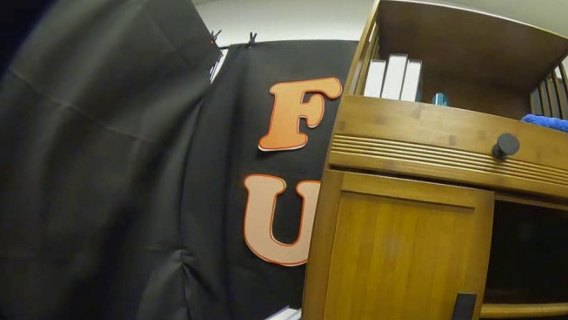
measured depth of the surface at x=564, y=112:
46.9 cm
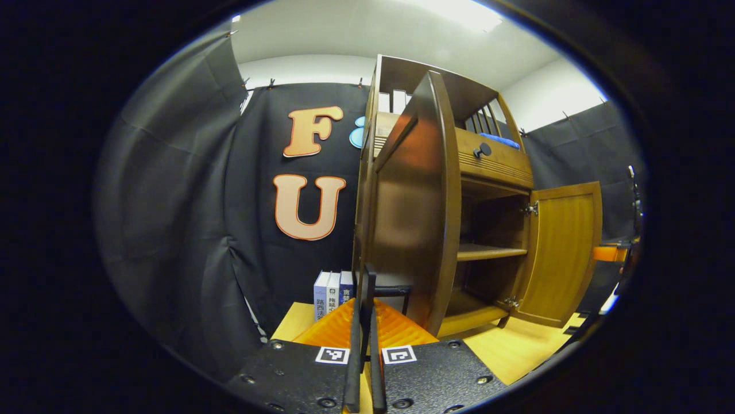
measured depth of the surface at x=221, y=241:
33.6 cm
